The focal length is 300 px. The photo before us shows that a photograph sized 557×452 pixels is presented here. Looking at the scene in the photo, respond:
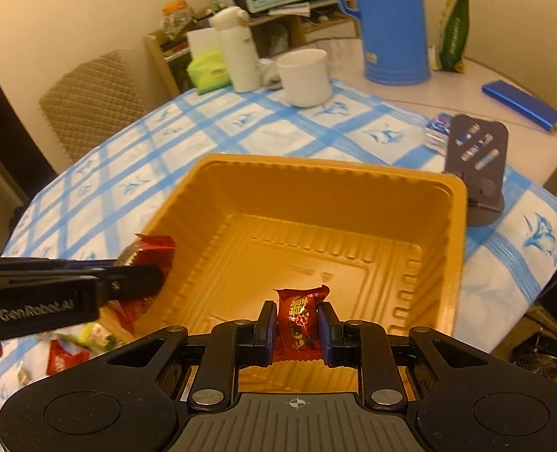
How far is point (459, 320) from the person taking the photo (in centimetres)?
20.8

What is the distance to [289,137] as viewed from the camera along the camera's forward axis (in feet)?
1.423

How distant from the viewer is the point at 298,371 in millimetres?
217

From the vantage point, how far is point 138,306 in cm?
16.3

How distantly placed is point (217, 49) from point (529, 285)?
72.7 cm

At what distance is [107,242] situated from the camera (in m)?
0.392

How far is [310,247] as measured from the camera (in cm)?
29.2

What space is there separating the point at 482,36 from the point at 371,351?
109.0cm

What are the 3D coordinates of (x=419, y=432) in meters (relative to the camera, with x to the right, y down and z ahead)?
(0.026, 0.038, 0.042)

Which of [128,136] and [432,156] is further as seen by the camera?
[128,136]

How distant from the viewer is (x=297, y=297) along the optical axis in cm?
13.7

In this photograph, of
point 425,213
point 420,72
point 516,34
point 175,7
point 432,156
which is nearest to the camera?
point 425,213

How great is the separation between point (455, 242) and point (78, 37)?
5.142 ft

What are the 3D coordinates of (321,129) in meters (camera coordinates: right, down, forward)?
(0.062, -0.142, 0.426)

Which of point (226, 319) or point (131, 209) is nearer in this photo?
point (226, 319)

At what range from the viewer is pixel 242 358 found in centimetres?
8.7

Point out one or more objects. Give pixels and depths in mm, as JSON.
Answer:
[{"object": "empty golden plastic tray", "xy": [440, 279], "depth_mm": 173}, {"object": "small red candy", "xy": [299, 312], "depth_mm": 129}, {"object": "dark phone stand", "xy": [476, 162], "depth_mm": 229}]

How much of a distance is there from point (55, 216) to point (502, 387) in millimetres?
694
